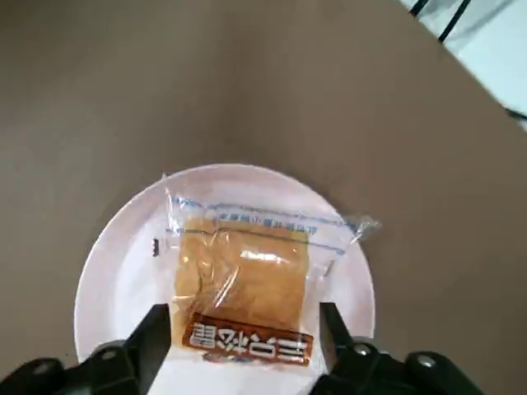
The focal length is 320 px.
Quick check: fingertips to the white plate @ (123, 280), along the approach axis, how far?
0.052 m.
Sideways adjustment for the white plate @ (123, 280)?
Left 0.084 m.
